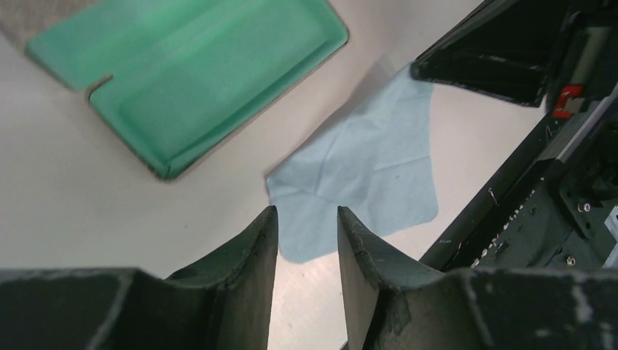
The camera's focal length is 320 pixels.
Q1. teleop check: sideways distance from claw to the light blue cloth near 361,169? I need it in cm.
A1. Close to 4.0 centimeters right.

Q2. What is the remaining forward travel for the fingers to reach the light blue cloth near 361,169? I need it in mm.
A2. 73 millimeters ahead.

